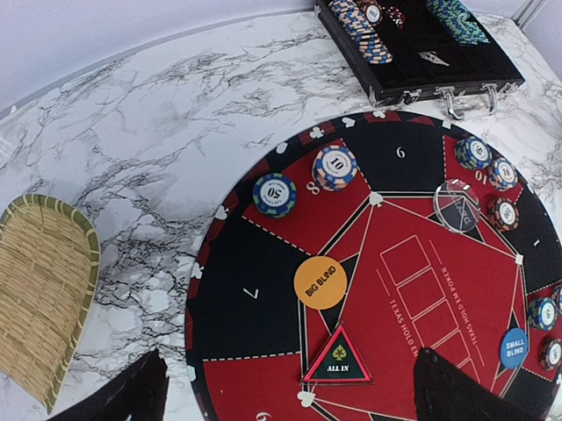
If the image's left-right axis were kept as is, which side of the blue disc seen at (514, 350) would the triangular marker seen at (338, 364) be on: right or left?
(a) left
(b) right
(a)
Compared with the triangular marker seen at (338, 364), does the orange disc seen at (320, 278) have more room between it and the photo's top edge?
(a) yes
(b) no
(b)
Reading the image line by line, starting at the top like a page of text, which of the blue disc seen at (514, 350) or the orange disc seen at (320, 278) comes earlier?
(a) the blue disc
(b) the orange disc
(b)
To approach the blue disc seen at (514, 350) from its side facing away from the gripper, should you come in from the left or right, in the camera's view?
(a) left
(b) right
(b)
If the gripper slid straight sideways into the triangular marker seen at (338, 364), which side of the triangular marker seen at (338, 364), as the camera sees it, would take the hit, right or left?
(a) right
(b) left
(b)
